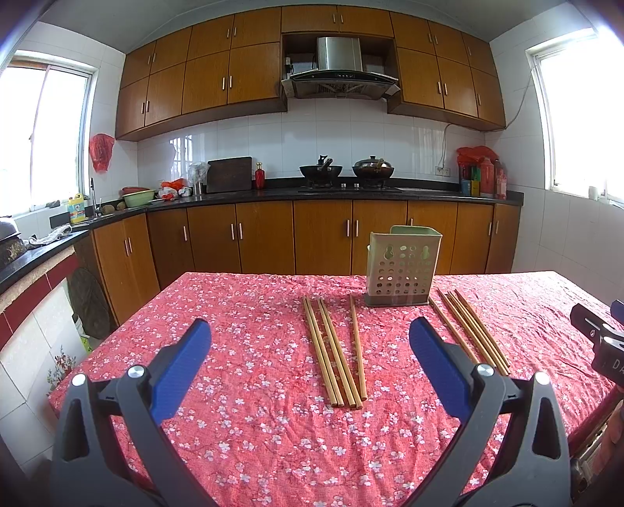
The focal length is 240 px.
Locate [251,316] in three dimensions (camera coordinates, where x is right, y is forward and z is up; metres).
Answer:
(-0.106, 0.411, -0.111)

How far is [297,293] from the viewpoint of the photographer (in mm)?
496

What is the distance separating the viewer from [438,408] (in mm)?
203

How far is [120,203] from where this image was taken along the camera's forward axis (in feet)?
5.48

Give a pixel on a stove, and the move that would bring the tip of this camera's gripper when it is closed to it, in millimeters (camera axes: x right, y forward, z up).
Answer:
[354,187], offset (308, 1500, 513)

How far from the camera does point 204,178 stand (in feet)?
6.27

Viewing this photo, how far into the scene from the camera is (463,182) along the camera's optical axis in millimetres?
1805

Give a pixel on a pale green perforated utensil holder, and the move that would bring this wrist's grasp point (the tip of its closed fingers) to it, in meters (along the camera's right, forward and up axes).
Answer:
[402, 269], offset (0.164, 0.279, 0.008)

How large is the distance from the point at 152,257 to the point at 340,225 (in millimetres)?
1470

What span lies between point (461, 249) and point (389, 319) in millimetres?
1566

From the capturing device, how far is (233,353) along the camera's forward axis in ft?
1.03

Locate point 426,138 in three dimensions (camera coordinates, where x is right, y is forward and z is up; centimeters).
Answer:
(107.1, 185.4, 107.7)

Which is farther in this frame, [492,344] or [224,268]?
[224,268]

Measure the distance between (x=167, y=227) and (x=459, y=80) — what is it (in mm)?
2671

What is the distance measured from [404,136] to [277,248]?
1504mm

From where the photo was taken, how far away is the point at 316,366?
29.3 centimetres

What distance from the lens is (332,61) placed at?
1.40 m

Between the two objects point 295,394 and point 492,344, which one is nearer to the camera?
point 295,394

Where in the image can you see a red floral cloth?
(254, 429)

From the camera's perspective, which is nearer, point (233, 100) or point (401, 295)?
point (401, 295)
